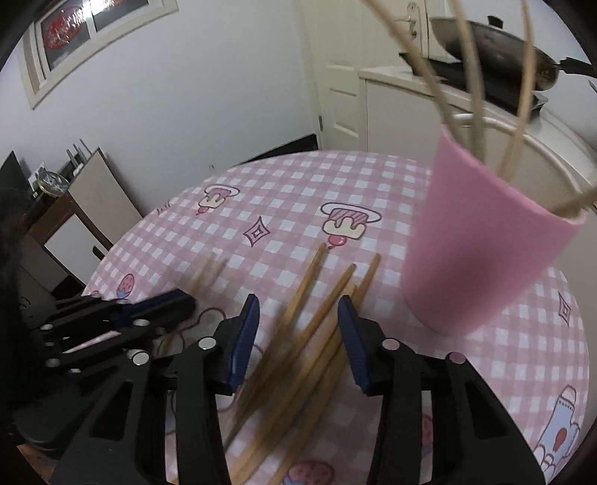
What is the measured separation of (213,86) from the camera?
105.7cm

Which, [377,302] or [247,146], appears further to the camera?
[247,146]

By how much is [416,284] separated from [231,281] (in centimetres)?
13.1

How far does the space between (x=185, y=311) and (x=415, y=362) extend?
0.447 feet

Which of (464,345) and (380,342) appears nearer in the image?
(380,342)

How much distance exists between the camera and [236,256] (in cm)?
18.8

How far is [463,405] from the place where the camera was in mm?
42

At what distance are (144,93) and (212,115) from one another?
1.520 ft

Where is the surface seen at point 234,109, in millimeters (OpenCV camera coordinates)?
(-390, -833, 1221)

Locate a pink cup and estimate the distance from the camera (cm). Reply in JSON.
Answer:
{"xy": [481, 254], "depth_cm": 6.6}

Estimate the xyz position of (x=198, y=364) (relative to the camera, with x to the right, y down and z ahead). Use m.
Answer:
(-0.033, 0.041, 0.065)

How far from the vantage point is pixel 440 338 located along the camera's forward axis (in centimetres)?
11.6

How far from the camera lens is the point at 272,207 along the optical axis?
22.0cm

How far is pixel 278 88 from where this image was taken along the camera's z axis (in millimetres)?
1247

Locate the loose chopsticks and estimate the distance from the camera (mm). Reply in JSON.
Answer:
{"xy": [317, 320], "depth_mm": 139}

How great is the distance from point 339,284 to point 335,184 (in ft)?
0.372

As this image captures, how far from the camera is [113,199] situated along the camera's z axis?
2.995 ft

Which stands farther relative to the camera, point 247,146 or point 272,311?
point 247,146

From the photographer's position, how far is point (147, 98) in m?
0.898
